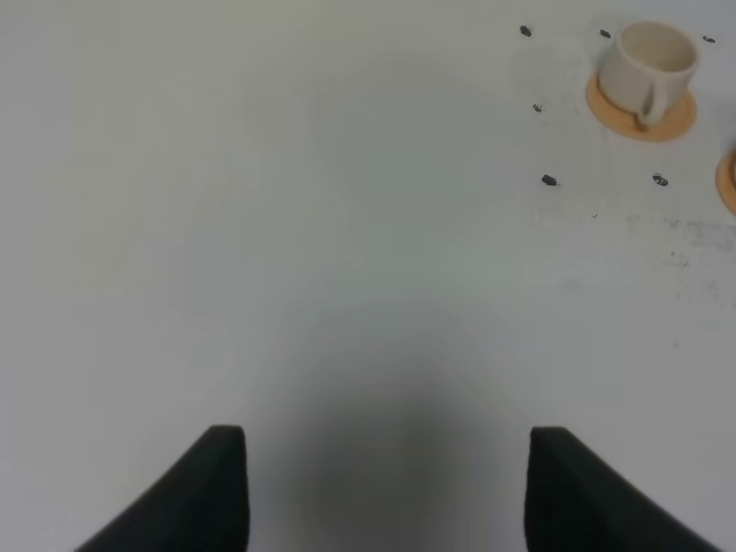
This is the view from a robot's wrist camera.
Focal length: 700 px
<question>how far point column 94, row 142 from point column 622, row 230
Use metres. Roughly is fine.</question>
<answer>My estimate is 0.34 metres.</answer>
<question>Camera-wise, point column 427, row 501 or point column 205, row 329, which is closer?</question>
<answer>Going with point column 427, row 501.</answer>
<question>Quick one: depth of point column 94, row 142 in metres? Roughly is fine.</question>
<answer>That's 0.46 metres.</answer>
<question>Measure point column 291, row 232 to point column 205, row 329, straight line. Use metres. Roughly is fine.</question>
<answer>Roughly 0.08 metres in a straight line.</answer>
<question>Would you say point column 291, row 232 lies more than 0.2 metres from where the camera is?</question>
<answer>Yes.</answer>
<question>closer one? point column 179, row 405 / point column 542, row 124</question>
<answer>The nearer one is point column 179, row 405.</answer>
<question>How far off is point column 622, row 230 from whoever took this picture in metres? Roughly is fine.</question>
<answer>Point column 622, row 230 sits about 0.44 metres away.</answer>
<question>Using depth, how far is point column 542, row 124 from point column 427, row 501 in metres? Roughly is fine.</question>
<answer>My estimate is 0.28 metres.</answer>
